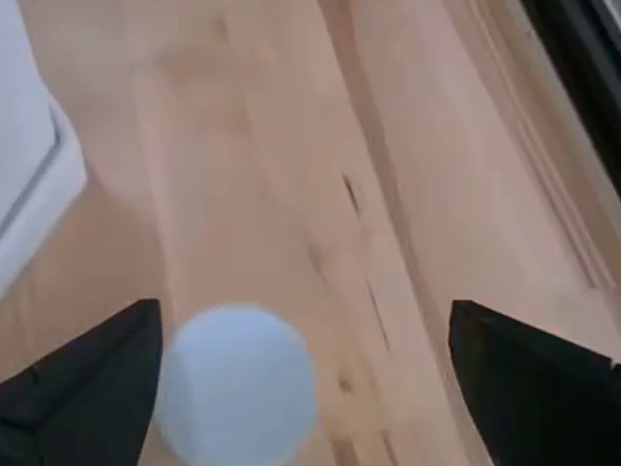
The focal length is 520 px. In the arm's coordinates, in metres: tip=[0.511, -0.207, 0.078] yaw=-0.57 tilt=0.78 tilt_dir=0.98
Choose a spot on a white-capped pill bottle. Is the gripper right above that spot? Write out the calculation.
White-capped pill bottle: pixel (234, 387)
Spot straight below the gripper: (291, 372)
Offset right in the image: about -0.017 m
Offset up in the image: about -0.014 m
Image right, in the arm's axes = (cos(yaw), sin(yaw)) = (cos(-0.57), sin(-0.57)) = (0.842, -0.540)
Image up, in the arm's axes = (-sin(yaw), cos(yaw)) = (0.540, 0.842)
Move = offset right * image right + offset up * image up = -0.017 * (0.842, -0.540) + (-0.014) * (0.540, 0.842) = (-0.022, -0.003) m
Goal = tip + move = (0.511, -0.207) + (-0.022, -0.003) = (0.489, -0.210) m
Length of the move = sqrt((-0.022)^2 + (-0.003)^2) = 0.022 m
Lined up (within 0.02 m)? 0.022 >= 0.02, so no
